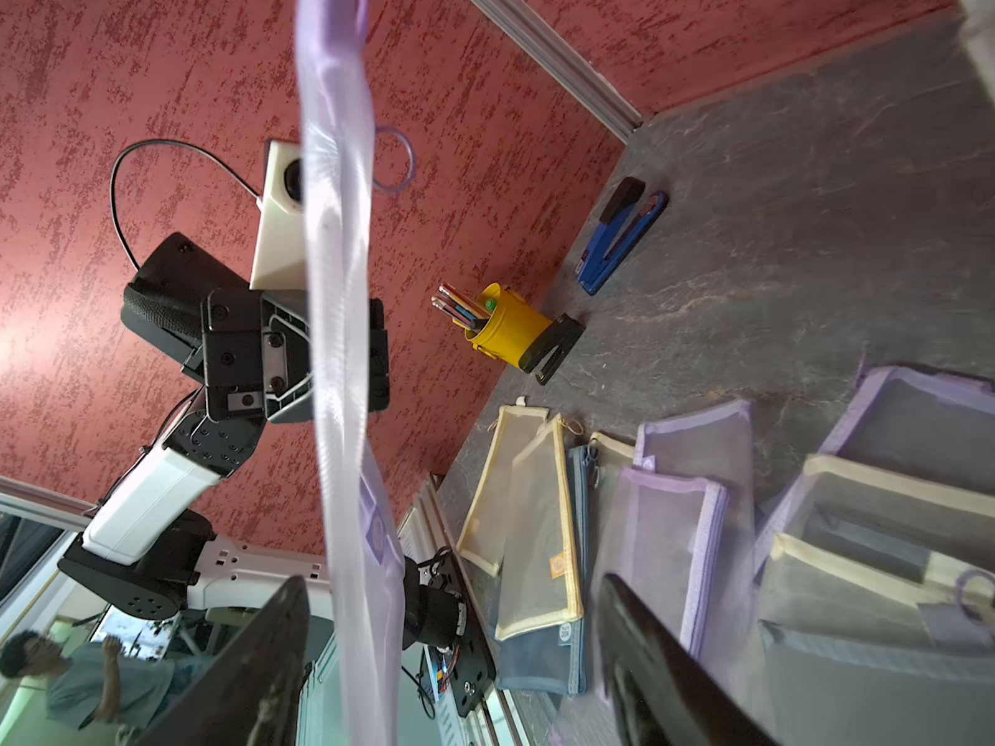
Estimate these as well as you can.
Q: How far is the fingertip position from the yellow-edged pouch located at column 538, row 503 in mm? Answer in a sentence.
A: The yellow-edged pouch located at column 538, row 503 is located 429 millimeters from the end effector's fingertips.
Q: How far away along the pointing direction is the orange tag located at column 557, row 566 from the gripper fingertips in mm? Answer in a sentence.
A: Along the tool axis, the orange tag located at column 557, row 566 sits beyond the tool tip by 229 millimeters.
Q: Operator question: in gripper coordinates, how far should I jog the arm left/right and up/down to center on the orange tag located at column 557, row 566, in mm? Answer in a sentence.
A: The sideways and vertical offset from the gripper's axis to the orange tag located at column 557, row 566 is 110 millimeters right and 268 millimeters down.
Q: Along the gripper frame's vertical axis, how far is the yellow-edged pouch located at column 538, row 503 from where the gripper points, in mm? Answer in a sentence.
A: The gripper's vertical error to the yellow-edged pouch located at column 538, row 503, expressed in its own frame, is 272 millimeters down.
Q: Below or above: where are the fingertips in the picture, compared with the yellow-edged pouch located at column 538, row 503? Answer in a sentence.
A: The fingertips appear below the yellow-edged pouch located at column 538, row 503 in the picture.
